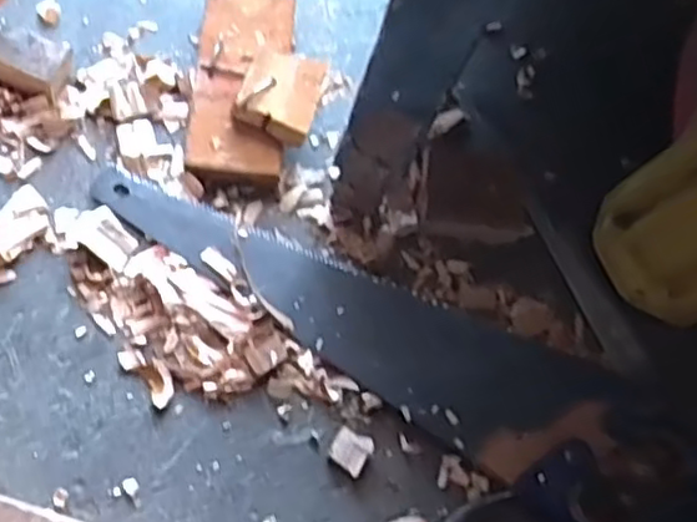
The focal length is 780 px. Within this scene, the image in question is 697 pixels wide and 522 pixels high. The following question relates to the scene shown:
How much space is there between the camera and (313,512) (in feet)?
1.89

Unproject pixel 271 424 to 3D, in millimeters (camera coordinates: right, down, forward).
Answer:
(-60, 119, 586)

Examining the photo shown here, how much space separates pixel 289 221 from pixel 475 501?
0.24 metres

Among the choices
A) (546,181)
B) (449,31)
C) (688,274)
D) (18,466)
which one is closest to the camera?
(449,31)

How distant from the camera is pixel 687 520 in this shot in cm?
61.9

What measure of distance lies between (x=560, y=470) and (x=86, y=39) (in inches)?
19.81

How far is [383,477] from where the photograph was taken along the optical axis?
0.59 metres

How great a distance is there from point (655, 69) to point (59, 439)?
0.58m

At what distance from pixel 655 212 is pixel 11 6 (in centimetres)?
55.1

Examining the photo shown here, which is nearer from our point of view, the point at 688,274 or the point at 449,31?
the point at 449,31

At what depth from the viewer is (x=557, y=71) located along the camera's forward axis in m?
0.71

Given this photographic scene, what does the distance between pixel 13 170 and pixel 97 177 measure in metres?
0.07

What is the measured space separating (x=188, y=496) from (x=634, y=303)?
14.27 inches

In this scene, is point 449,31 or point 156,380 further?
point 156,380

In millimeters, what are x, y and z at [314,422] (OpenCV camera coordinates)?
(-29, 117, 590)

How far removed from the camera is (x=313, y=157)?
0.65 m

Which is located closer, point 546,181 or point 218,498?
point 218,498

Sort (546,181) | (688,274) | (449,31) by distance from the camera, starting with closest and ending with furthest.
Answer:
(449,31)
(688,274)
(546,181)

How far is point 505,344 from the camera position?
0.61 m

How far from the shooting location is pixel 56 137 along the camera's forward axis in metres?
0.61

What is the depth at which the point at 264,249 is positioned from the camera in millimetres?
601

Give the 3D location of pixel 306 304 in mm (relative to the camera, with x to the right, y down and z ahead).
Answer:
(-35, 32, 601)

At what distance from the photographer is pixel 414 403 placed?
0.60 m
